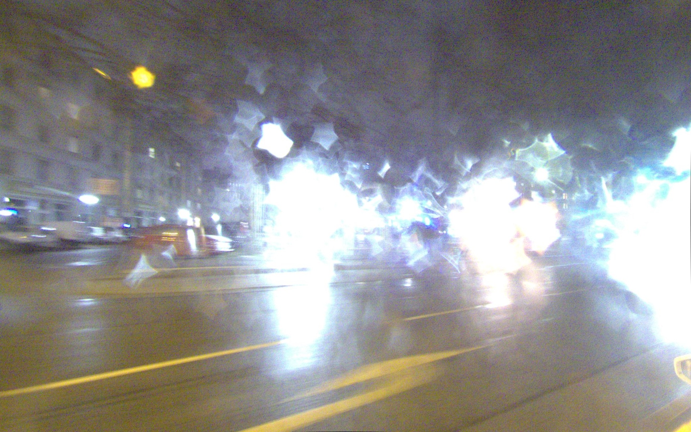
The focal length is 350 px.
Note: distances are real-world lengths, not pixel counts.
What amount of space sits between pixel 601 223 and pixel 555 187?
26.1ft

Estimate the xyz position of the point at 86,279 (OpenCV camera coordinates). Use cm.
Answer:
(-636, 141, 860)

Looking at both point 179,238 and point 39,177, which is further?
point 39,177

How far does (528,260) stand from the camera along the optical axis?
670 inches

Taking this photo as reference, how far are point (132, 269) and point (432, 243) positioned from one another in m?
17.6

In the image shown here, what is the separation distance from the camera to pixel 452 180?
32.6 meters

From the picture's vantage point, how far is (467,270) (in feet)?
43.8

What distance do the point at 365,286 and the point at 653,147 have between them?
33.3 metres

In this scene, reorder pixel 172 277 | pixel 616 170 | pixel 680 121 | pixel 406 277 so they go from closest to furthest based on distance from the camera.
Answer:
pixel 172 277, pixel 406 277, pixel 680 121, pixel 616 170

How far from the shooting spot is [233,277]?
9544 mm

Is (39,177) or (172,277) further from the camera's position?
(39,177)

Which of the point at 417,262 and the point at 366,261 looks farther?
the point at 417,262

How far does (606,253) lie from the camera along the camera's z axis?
20137mm

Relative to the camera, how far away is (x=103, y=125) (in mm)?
38040

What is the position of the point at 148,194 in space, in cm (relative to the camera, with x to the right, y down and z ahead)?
(-2812, -325, 4993)

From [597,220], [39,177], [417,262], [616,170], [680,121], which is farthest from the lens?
[597,220]

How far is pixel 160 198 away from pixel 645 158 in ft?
204

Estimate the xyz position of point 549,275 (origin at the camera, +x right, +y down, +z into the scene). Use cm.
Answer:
(619, 169, 1087)

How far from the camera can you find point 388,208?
17563 mm

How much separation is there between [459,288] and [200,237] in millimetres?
11330

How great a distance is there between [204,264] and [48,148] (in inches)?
1115

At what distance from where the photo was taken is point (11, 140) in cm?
2584

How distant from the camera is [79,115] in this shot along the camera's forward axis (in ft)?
111
